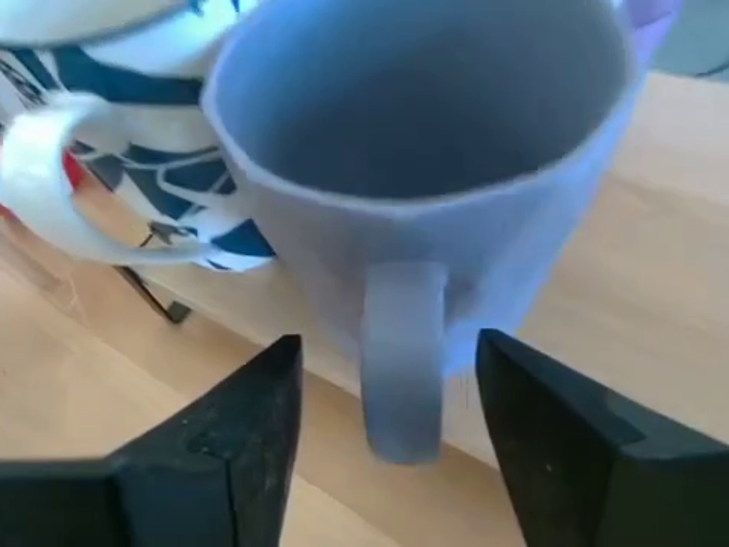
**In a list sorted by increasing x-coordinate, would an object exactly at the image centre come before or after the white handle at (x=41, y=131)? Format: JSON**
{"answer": "after"}

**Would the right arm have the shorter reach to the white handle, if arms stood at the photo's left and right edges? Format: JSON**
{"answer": "no"}

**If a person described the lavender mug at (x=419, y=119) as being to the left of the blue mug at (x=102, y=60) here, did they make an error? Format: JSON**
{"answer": "yes"}

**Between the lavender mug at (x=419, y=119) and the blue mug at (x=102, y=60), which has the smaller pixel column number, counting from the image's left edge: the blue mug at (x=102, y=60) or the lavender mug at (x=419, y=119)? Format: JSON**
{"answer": "the blue mug"}

